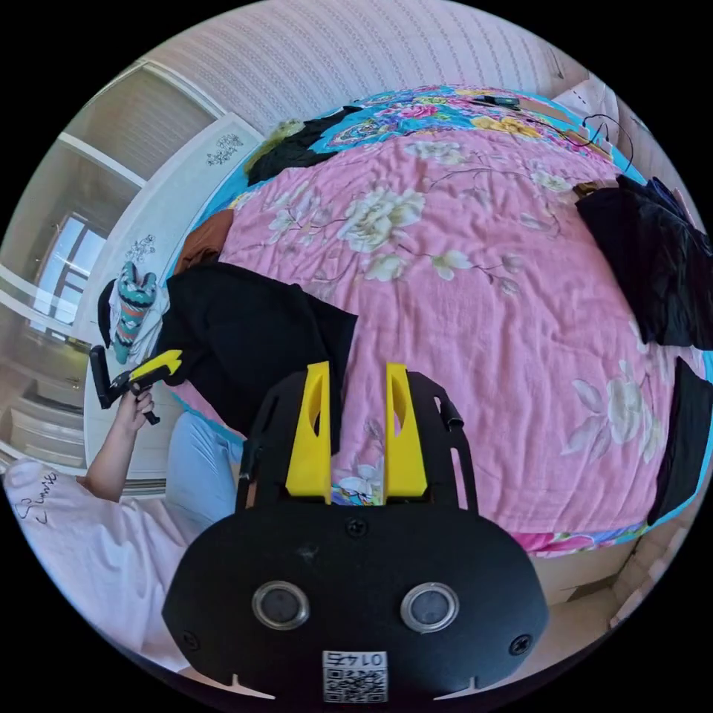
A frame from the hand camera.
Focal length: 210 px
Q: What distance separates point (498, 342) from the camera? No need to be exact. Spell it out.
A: one hundred eighty-five millimetres
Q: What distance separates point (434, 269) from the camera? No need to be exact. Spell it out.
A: two hundred twenty-nine millimetres
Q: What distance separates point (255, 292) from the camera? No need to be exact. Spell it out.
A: three hundred fifty-five millimetres
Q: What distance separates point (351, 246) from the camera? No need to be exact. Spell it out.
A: three hundred one millimetres
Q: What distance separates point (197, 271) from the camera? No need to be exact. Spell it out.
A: four hundred sixty-four millimetres
